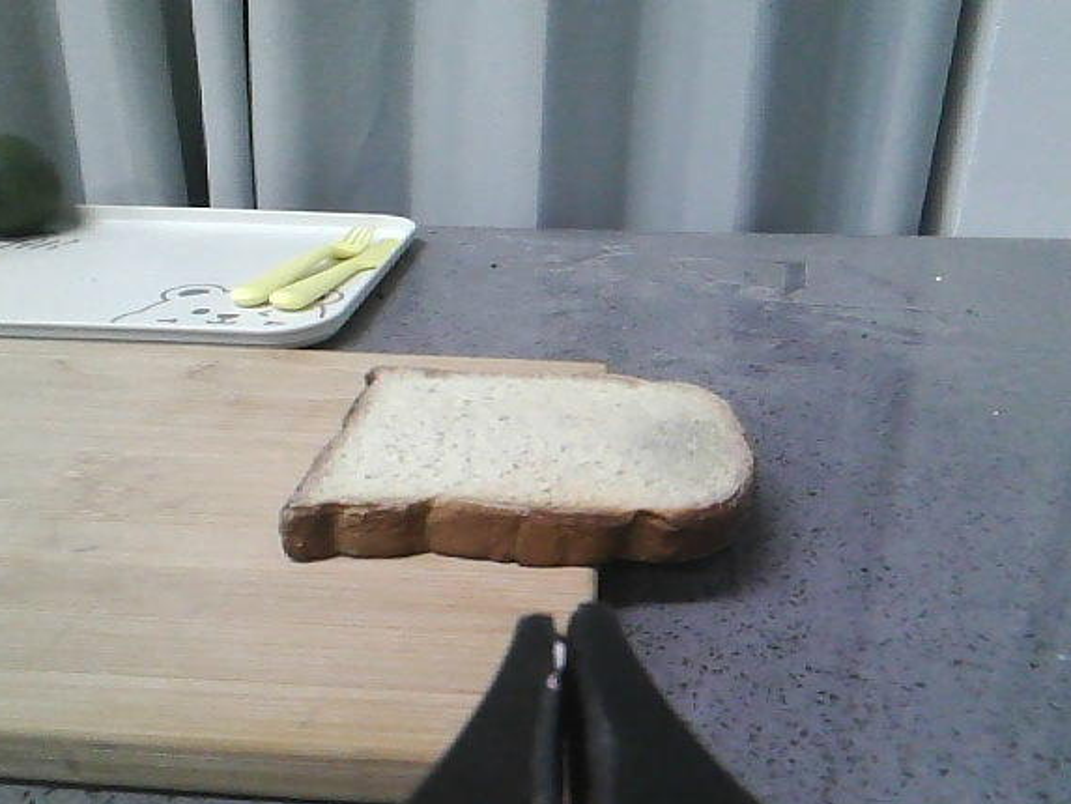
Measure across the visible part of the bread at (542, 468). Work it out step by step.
True size ≈ 13.6 cm
Edges: (312, 463), (751, 473)
Apparent size = √((751 − 312)² + (473 − 463)²) = 439 px
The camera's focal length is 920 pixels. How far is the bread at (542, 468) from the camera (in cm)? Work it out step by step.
Depth = focal length × true size ÷ apparent size = 920 × 13.6 ÷ 439 = 28.5 cm
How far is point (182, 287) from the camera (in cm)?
55.4
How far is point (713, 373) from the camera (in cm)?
45.1
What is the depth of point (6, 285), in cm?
54.3
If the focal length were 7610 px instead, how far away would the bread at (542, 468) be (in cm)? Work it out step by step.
Depth = focal length × true size ÷ apparent size = 7610 × 13.6 ÷ 439 = 235.8 cm
